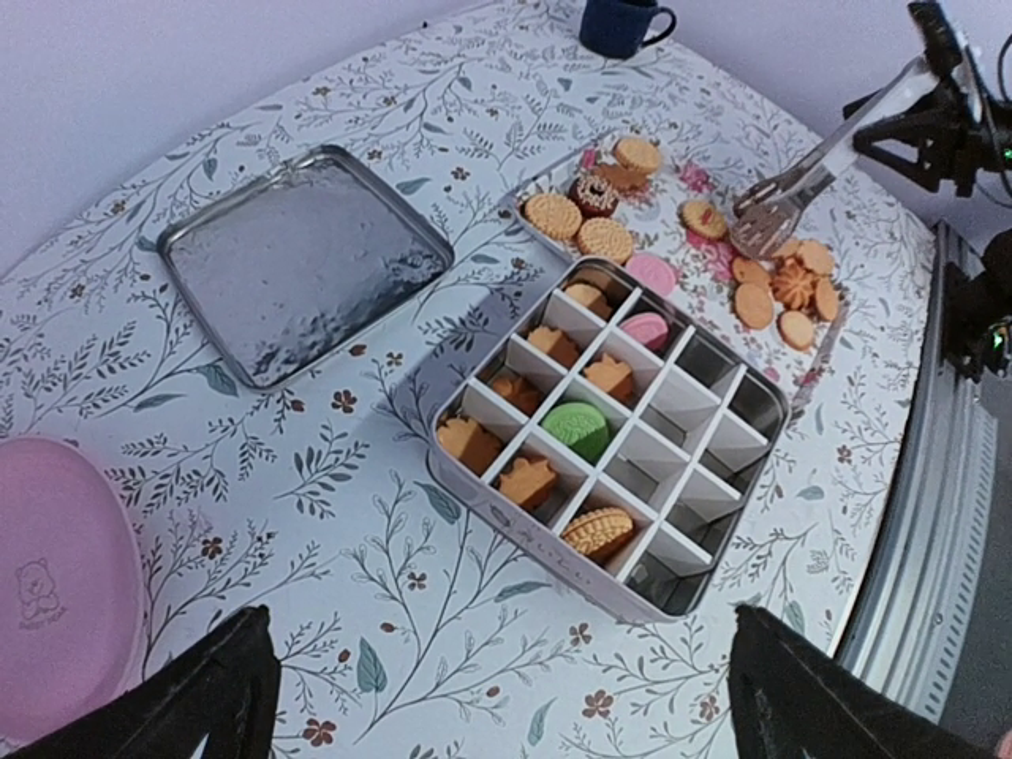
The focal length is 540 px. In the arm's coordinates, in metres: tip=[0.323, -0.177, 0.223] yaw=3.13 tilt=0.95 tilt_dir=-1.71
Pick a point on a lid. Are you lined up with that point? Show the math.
Lid: at (71, 609)
Where the gripper would land if it went straight down: (439, 639)
Gap right in the picture ≈ -0.236 m
Gap up in the picture ≈ -0.015 m (as if seen from straight overhead; perspective puts the point's pixel above the landing spot)
Picture right, in the arm's axes = (cos(yaw), sin(yaw)) = (cos(3.13), sin(3.13)) = (-1.000, 0.012)
Picture up, in the arm's axes = (-sin(yaw), cos(yaw)) = (-0.012, -1.000)
Move = gap right × picture right + gap up × picture up = -0.236 × (-1.000, 0.012) + (-0.015) × (-0.012, -1.000) = (0.236, 0.012) m
New position = tip + move = (0.323, -0.177) + (0.236, 0.012) = (0.559, -0.165) m
Distance to move = √(0.236² + 0.012²) = 0.236 m
Lined up (within 0.02 m)? 0.236 ≥ 0.02, so no
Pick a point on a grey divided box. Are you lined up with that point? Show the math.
Grey divided box: at (698, 430)
Where the gripper would land if it went straight down: (439, 639)
Gap right in the picture ≈ 0.163 m
Gap up in the picture ≈ 0.127 m
Picture right, in the arm's axes = (cos(yaw), sin(yaw)) = (cos(3.13), sin(3.13)) = (-1.000, 0.012)
Picture up, in the arm's axes = (-sin(yaw), cos(yaw)) = (-0.012, -1.000)
Move = gap right × picture right + gap up × picture up = 0.163 × (-1.000, 0.012) + 0.127 × (-0.012, -1.000) = (-0.165, -0.125) m
New position = tip + move = (0.323, -0.177) + (-0.165, -0.125) = (0.158, -0.302) m
Distance to move = √((-0.165)² + (-0.125)²) = 0.207 m
Lined up (within 0.02 m)? 0.207 ≥ 0.02, so no
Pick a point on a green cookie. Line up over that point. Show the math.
Green cookie: at (577, 426)
Where the gripper would land if it went straight down: (439, 639)
Gap right in the picture ≈ 0.077 m
Gap up in the picture ≈ 0.125 m
Picture right, in the arm's axes = (cos(yaw), sin(yaw)) = (cos(3.13), sin(3.13)) = (-1.000, 0.012)
Picture up, in the arm's axes = (-sin(yaw), cos(yaw)) = (-0.012, -1.000)
Move = gap right × picture right + gap up × picture up = 0.077 × (-1.000, 0.012) + 0.125 × (-0.012, -1.000) = (-0.079, -0.124) m
New position = tip + move = (0.323, -0.177) + (-0.079, -0.124) = (0.244, -0.301) m
Distance to move = √((-0.079)² + (-0.124)²) = 0.147 m
Lined up already (within 0.02 m)? 0.147 ≥ 0.02, so no
